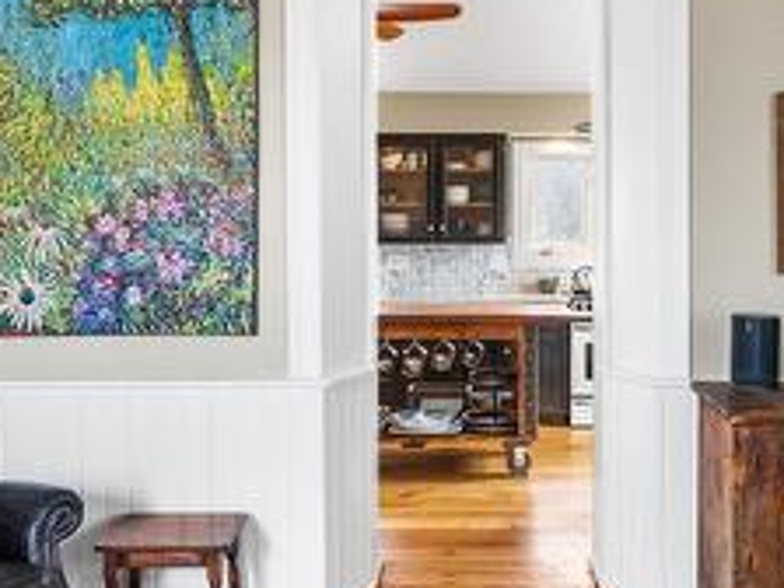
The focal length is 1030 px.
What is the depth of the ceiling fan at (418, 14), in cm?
480.5
